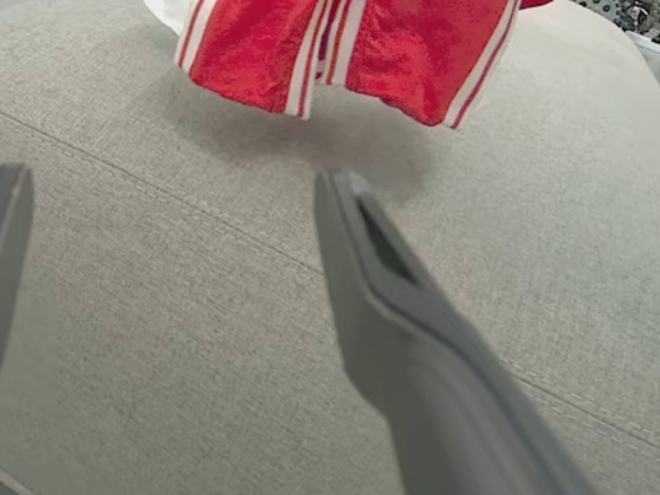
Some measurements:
The depth of point 25,450 is 39.2 cm.
The depth of point 160,87 is 38.6 cm.
The depth of point 621,410 is 34.3 cm.
